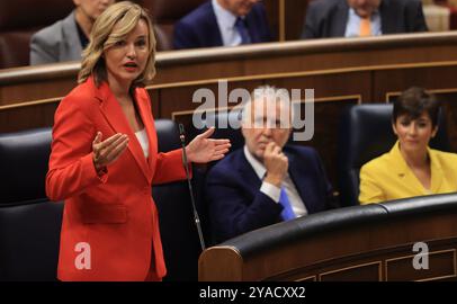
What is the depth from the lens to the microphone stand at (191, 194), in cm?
1531.6
